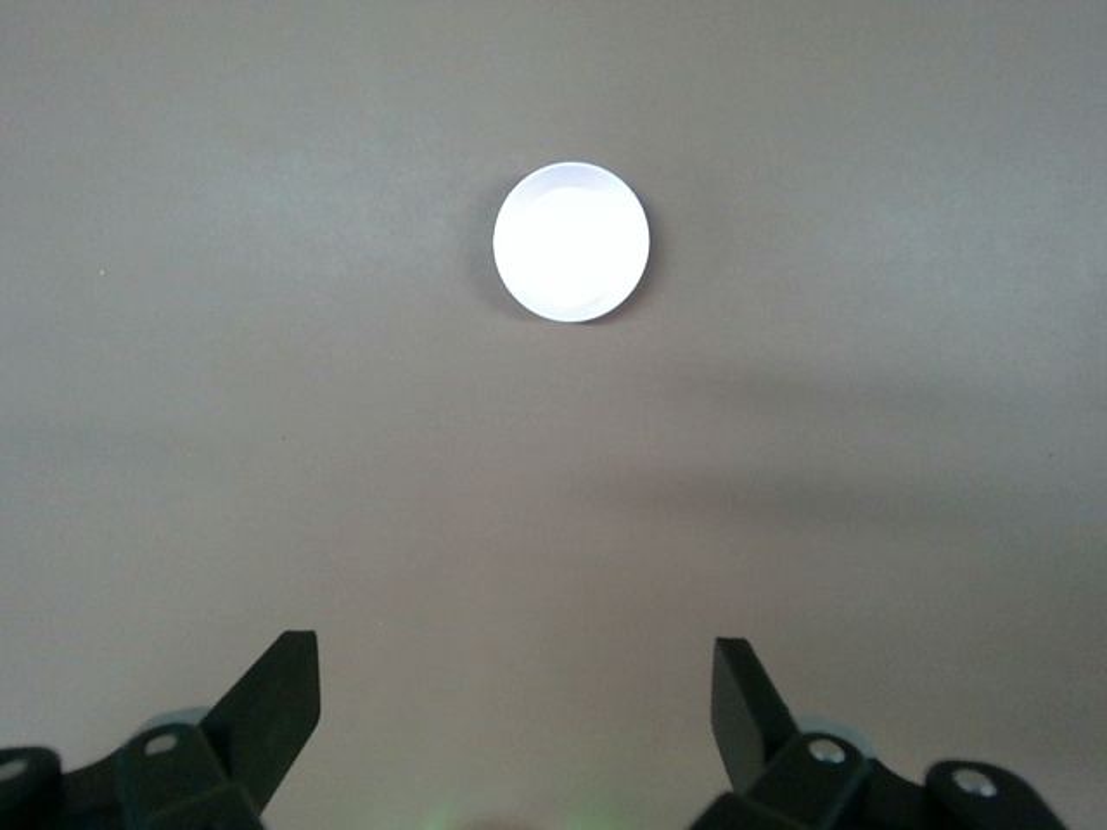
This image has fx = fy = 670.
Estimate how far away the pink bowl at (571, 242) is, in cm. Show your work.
Real size: about 12.5 cm
Opposite edges: (570, 163), (570, 322)
Size in pixels = 322 - 163 = 159 px
Distance = focal length * real size / size in pixels = 670 * 12.5 / 159 = 52.7 cm
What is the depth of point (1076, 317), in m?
0.557
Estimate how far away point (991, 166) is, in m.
0.537
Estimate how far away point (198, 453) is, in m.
0.603
